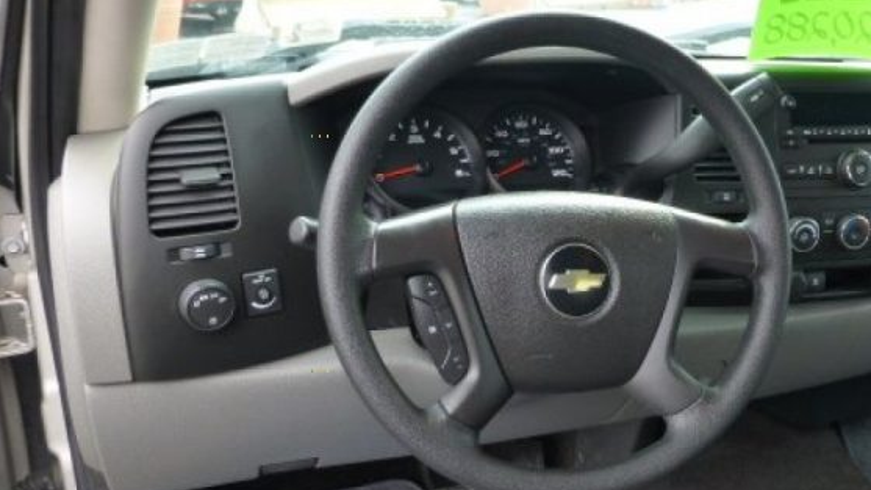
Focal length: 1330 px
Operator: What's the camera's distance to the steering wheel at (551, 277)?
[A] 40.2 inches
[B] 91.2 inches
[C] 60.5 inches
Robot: A
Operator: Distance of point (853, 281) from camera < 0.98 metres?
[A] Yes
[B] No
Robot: B
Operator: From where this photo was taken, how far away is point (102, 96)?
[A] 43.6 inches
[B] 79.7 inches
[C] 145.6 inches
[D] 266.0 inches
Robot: A
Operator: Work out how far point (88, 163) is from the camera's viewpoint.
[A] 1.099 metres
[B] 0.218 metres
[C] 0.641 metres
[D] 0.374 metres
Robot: A
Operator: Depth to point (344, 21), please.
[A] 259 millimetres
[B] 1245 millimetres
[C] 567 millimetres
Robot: B
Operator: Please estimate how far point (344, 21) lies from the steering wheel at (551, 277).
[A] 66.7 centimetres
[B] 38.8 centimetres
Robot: B
